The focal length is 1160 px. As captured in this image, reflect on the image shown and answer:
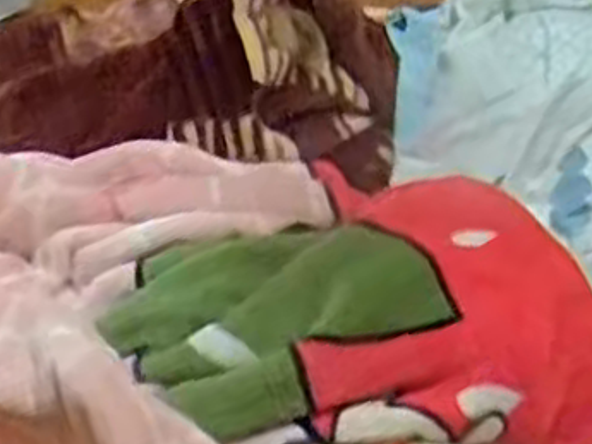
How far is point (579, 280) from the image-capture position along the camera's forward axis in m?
1.129

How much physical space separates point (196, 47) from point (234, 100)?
3.42 inches

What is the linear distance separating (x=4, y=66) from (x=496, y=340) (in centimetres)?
75.9

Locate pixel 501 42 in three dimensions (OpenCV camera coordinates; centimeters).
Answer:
(24.9, -21.8, 141.2)

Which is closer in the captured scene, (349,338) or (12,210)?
(349,338)

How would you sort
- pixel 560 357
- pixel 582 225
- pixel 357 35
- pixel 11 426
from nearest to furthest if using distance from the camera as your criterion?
1. pixel 11 426
2. pixel 560 357
3. pixel 582 225
4. pixel 357 35

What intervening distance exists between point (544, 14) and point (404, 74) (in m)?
0.194

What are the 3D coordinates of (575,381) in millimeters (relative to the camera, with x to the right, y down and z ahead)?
(261, 149, 1103)

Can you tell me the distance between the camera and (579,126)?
136.0 cm

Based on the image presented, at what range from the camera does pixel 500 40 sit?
1.414m

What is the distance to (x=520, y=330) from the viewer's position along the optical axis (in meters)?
1.079

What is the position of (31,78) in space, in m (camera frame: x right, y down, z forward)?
(-0.326, -0.178, 1.414)

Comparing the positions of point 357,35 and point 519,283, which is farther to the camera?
point 357,35

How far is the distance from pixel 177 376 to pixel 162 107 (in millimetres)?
434

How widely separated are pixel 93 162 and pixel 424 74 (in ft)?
1.504

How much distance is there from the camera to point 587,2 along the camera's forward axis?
144.0 centimetres

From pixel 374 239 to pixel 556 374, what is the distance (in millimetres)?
221

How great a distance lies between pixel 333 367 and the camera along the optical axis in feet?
3.309

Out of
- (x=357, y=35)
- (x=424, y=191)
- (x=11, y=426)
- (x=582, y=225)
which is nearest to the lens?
(x=11, y=426)

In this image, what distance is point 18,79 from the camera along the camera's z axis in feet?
4.659

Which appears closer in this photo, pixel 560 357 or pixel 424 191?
pixel 560 357

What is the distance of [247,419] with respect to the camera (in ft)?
3.348

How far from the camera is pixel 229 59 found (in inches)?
56.17
